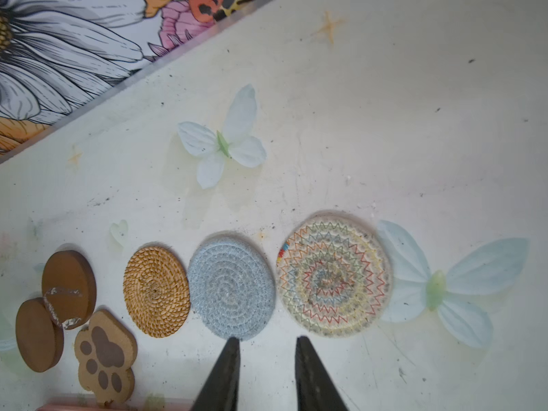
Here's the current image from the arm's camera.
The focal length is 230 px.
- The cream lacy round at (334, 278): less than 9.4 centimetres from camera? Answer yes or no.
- no
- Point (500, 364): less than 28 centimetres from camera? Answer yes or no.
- yes
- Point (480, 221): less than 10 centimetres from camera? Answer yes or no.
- no
